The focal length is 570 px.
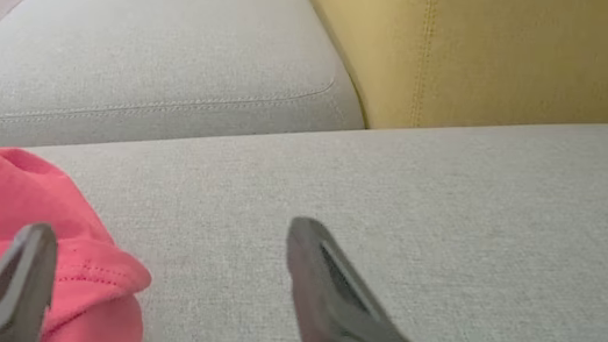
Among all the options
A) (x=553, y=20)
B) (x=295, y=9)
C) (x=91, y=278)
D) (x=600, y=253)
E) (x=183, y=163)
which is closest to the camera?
(x=91, y=278)

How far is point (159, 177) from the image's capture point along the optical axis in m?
0.400

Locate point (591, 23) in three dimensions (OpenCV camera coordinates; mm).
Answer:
(243, -127, 568)

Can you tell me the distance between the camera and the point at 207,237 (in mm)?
332

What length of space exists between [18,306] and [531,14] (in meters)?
0.557

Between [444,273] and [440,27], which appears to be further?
[440,27]

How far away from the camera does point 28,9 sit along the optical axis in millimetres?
913

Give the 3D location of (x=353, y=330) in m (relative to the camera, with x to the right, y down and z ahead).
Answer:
(0.007, 0.023, 0.084)

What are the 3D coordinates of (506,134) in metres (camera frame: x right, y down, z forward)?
(0.154, -0.028, 0.500)

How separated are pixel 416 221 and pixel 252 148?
15.1 cm

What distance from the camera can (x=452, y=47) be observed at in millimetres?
580

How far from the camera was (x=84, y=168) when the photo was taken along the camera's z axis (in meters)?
0.418

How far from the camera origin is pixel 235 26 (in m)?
0.774

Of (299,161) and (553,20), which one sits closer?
(299,161)

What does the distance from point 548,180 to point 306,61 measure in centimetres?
35.9

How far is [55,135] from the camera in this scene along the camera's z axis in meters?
0.610

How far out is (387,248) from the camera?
0.334 meters

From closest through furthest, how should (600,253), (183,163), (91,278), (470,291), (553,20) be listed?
(91,278), (470,291), (600,253), (183,163), (553,20)

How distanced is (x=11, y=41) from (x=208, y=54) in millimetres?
298

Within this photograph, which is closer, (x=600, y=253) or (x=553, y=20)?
(x=600, y=253)

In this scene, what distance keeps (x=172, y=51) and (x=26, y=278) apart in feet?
2.110

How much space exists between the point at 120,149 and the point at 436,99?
319 millimetres

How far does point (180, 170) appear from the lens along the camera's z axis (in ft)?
1.350
